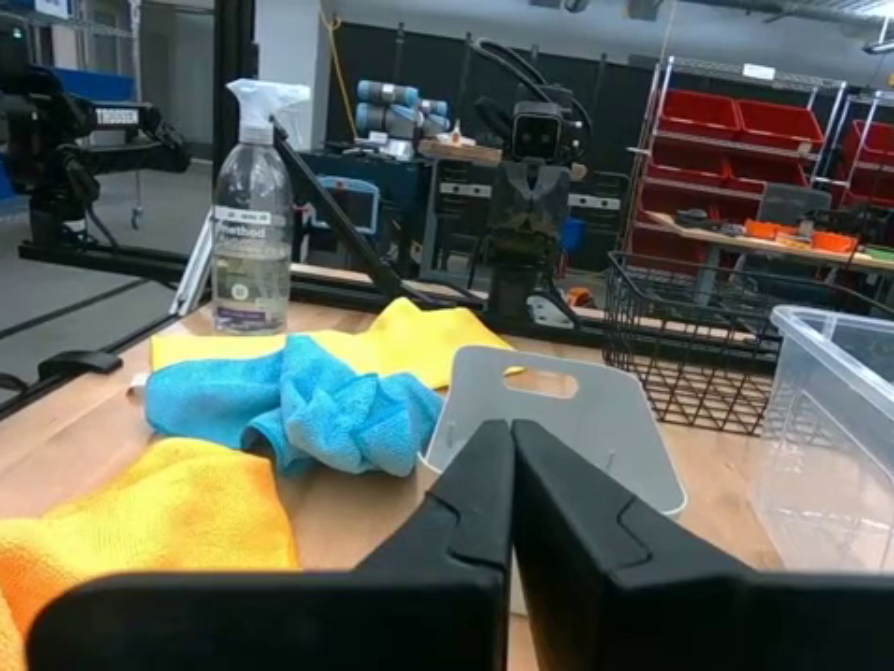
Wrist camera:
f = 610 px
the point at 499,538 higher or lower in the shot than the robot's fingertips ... lower
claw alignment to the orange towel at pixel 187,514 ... left 14 cm; down 13 cm
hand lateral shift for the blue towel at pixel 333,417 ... left 9 cm
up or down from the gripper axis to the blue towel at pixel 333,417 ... down
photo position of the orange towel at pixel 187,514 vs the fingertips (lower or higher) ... lower
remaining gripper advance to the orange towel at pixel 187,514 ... 15 cm
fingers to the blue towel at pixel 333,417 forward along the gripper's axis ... 25 cm
